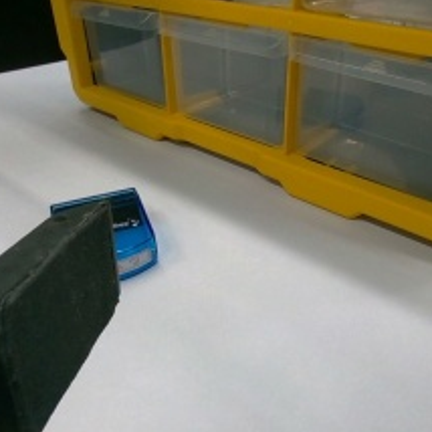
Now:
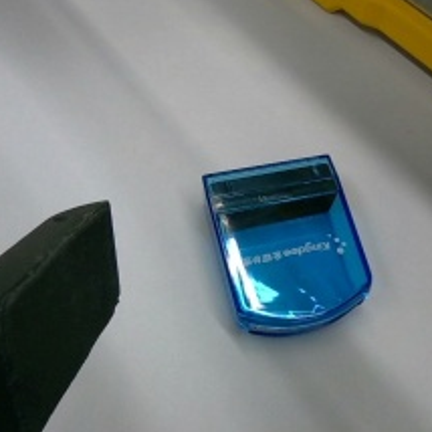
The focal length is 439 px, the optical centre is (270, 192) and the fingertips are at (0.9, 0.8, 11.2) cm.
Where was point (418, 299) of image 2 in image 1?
[200, 256]
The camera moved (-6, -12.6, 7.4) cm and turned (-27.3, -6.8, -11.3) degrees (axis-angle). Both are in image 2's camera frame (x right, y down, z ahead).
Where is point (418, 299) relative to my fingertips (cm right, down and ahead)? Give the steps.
Match in image 1: (200, 256)
Lens distortion: small
Corrected for the turn = (200, 256) rotated by (27.3, 6.8, 11.3) degrees = (261, 32)
Disparity in y = 32 - 299 = -267 px
Pixels from centre = 32 - 192 = -160 px
Depth = (focal length * move down - pixels from centre * move ahead) / disparity = (439 * (-12.6) - (-160) * 7.4) / (-267) = (-5531.4 - (-1184)) / (-267) = -4347.4 / (-267) = 16.3 cm
Right of the camera = (x - centre x) * depth / focal length = (418 - 270) * 16.3 / 439 = 5.5 cm
Down from the camera = (y - centre y) * depth / focal length = (299 - 192) * 16.3 / 439 = 4.0 cm
Offset = (right, down, depth) - fingertips = (5.5, 4.0, 16.3) - (0.9, 0.8, 11.2) = (4.6, 3.2, 5.1) cm
Would closing now pinch that exact spot? no
